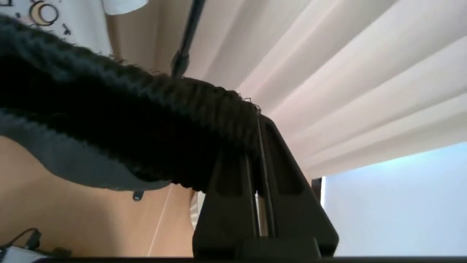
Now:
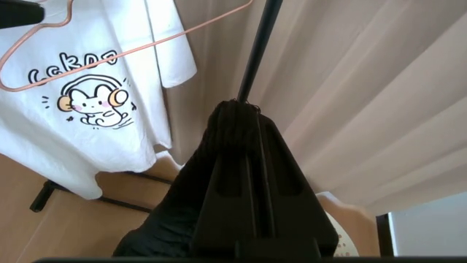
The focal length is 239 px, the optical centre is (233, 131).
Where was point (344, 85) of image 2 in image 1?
[301, 43]
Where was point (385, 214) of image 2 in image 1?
[320, 178]
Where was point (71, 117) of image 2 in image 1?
out of view
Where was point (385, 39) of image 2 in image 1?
out of view
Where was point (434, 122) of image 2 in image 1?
[374, 94]
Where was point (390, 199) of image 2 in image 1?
[326, 165]
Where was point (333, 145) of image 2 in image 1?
[283, 106]
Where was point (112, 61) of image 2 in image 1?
out of view
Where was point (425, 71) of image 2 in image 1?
[375, 40]
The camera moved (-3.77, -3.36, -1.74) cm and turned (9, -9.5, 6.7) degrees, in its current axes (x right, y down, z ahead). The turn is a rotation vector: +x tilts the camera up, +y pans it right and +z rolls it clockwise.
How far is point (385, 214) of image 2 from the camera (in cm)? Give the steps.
In image 1: (320, 178)
Lens distortion: small
Corrected for the turn = (320, 178) rotated by (-9, 9.5, -6.7) degrees = (381, 210)
Disparity in x = 381 - 385 = -4 px, too small to triangulate
Depth by eye ~ 129.5 cm
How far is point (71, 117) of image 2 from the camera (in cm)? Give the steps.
In image 1: out of view, so can't triangulate
Depth by eye ~ 58.9 cm
